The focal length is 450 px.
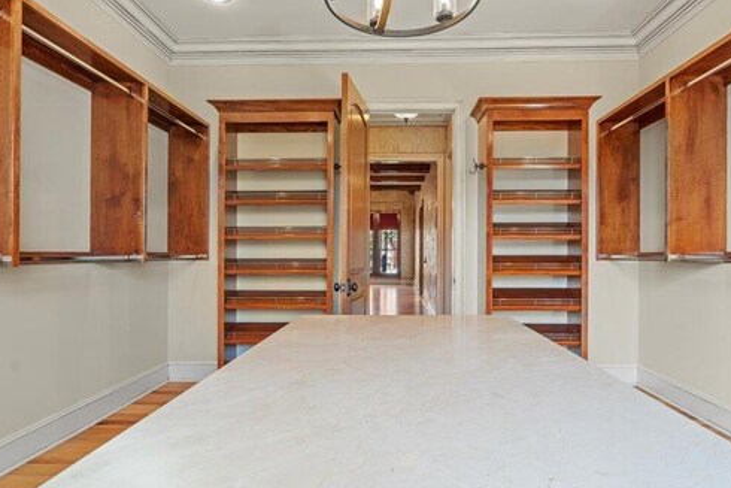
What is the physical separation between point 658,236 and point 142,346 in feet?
12.5

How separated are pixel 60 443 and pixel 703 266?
3.83m

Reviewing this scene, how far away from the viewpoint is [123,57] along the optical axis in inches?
121

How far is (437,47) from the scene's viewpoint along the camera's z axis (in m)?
3.40

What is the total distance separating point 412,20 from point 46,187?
2.51 m

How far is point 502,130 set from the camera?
11.0 feet

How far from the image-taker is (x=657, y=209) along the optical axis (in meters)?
3.13

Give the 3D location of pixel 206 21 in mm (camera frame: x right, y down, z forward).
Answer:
(-1146, -1612, 3255)

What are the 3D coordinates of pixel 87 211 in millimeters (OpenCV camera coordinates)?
(-1640, -196, 2711)

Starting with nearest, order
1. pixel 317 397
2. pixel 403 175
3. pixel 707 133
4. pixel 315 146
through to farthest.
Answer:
1. pixel 317 397
2. pixel 707 133
3. pixel 315 146
4. pixel 403 175

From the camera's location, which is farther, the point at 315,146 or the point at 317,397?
the point at 315,146

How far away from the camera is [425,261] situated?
9.84m

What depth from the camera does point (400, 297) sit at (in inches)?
398

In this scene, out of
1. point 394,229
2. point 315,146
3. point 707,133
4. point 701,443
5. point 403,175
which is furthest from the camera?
point 394,229

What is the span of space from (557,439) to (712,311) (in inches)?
102

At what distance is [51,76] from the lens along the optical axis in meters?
2.44

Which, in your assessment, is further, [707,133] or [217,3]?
[217,3]

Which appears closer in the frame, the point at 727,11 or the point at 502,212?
the point at 727,11

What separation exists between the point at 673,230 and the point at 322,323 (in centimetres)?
204

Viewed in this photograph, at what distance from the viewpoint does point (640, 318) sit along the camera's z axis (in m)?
3.38

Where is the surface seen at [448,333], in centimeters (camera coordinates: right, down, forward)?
(29, 31, 154)

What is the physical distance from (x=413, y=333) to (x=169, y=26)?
10.1 ft

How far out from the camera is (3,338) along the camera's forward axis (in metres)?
2.18
